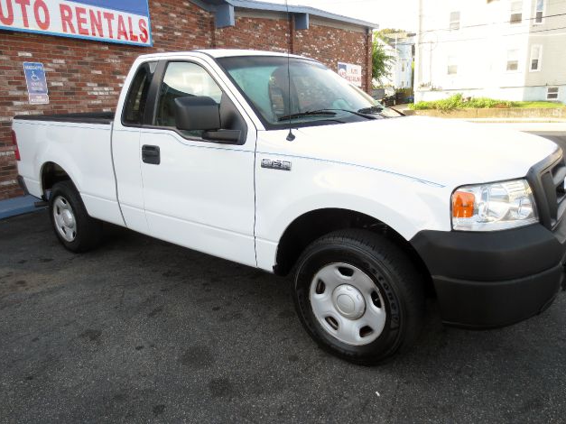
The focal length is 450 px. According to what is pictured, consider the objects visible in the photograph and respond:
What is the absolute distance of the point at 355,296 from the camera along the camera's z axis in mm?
2615

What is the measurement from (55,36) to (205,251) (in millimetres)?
6132

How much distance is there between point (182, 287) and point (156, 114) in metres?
1.48

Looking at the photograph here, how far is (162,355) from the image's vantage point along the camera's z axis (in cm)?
290

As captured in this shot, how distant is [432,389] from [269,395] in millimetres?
901

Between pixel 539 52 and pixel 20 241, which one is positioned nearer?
pixel 20 241

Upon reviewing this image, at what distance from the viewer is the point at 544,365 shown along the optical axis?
2655mm

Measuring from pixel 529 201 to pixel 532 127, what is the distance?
63.6 feet

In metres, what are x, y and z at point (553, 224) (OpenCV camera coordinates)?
(1.43, 0.06, 2.40)

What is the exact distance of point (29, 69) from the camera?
724 cm

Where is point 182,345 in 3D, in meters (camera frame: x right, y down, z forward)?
(-0.66, 0.89, 3.00)

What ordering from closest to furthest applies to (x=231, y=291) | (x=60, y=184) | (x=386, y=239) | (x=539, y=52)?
1. (x=386, y=239)
2. (x=231, y=291)
3. (x=60, y=184)
4. (x=539, y=52)

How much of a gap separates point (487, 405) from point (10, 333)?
10.3 ft

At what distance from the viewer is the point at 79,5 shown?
7.67m

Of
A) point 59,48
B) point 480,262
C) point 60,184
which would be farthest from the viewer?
point 59,48

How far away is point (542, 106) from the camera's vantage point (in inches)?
938

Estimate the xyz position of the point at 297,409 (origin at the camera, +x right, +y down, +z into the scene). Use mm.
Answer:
(76, 1035, 2377)

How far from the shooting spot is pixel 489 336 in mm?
3016

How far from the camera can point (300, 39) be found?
577 inches

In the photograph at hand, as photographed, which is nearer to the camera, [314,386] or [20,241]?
[314,386]

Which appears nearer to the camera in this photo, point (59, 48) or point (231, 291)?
point (231, 291)

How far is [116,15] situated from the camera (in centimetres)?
834

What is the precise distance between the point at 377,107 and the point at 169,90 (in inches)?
67.6
